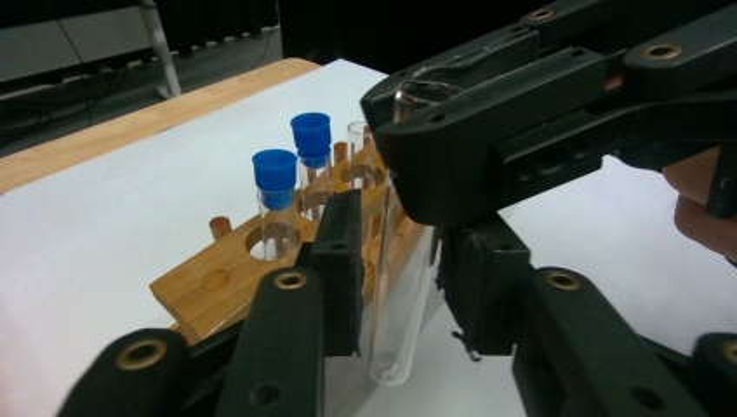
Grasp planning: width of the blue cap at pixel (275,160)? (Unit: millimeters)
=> 14 millimeters
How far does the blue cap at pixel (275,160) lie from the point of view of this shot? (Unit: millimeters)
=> 141 millimeters
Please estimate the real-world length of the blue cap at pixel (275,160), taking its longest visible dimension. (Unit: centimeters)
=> 2.3 centimeters
